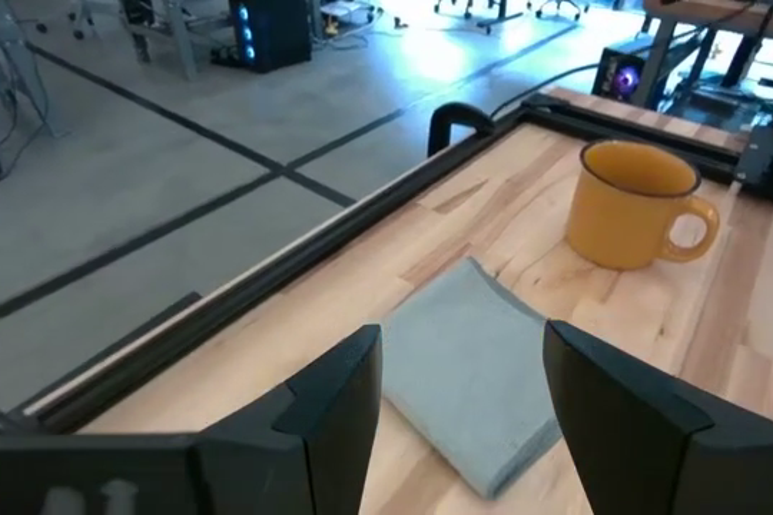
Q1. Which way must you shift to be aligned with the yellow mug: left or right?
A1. It's right for the yellow mug.

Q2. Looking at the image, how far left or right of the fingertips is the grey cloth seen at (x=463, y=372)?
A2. From here, 2.4 centimeters right.

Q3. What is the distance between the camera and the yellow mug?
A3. The depth is 44.8 centimeters.

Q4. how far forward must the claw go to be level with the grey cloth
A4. Something like 20.9 centimeters.

